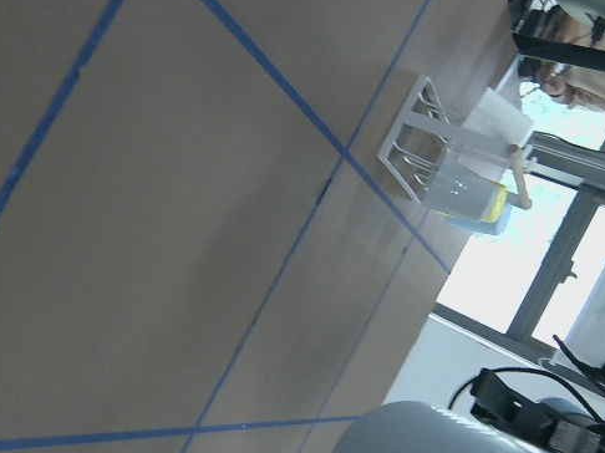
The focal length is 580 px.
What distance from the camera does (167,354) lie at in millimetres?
594

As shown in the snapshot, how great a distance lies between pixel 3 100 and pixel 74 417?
11.79 inches

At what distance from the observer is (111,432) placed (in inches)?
22.38

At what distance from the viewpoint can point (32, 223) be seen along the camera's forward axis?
404mm

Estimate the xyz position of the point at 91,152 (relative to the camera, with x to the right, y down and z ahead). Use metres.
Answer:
(-0.154, -0.054, 0.422)

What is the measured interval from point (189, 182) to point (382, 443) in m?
0.381

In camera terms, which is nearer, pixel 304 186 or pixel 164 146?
pixel 164 146

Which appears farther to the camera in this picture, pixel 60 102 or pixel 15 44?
pixel 60 102

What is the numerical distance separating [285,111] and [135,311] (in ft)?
0.822

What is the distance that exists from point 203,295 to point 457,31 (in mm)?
563

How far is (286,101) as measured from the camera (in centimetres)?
59.6

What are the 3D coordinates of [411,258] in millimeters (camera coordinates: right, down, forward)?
(211, 62, 1127)

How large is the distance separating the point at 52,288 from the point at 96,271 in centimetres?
4.0

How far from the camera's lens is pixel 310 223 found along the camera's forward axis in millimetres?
737

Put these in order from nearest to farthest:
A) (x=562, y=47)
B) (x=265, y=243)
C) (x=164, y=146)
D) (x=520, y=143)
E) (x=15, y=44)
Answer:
(x=15, y=44), (x=164, y=146), (x=265, y=243), (x=520, y=143), (x=562, y=47)

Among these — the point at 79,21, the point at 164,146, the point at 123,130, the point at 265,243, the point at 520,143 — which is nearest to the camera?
the point at 79,21

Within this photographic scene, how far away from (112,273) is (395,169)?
0.511 meters

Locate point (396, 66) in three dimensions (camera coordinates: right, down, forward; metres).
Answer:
(0.122, -0.208, 0.765)

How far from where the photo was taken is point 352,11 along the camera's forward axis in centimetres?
63.1

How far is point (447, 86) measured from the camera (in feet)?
3.062

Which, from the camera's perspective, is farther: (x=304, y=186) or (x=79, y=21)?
(x=304, y=186)

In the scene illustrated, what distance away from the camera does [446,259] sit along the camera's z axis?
133.7 cm

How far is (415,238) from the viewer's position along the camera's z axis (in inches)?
43.38
